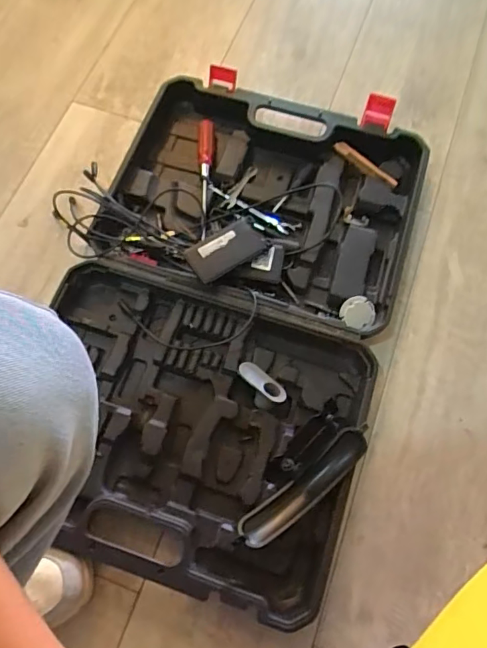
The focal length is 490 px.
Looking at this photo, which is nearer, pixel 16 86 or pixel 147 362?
pixel 147 362

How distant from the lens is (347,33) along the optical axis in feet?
2.675

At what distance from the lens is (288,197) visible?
68.5cm

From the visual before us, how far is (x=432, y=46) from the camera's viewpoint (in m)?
0.815

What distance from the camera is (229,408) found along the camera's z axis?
1.945 feet

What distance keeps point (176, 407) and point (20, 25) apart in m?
0.652

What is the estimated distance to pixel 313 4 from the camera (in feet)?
2.674

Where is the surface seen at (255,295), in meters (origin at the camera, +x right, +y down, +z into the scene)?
(0.015, -0.036, 0.615)

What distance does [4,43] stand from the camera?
759 mm

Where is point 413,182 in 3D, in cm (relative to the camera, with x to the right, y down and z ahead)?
(24.0, -20.0, 68.7)

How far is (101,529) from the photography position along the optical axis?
1.805 feet

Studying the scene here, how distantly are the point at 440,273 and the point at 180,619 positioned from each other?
53.6cm

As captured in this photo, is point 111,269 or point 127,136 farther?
point 127,136

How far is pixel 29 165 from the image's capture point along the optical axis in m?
0.720

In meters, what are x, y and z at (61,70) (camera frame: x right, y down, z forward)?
(-0.286, -0.398, 0.765)

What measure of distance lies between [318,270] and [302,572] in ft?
1.209

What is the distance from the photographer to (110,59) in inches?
31.25

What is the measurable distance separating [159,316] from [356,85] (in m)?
0.503

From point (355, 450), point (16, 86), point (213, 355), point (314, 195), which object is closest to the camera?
point (355, 450)

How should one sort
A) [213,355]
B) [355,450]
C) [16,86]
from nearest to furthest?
[355,450]
[213,355]
[16,86]

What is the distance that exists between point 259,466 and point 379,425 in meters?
0.159

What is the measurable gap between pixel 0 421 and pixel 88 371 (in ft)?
0.188

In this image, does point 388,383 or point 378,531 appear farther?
point 388,383
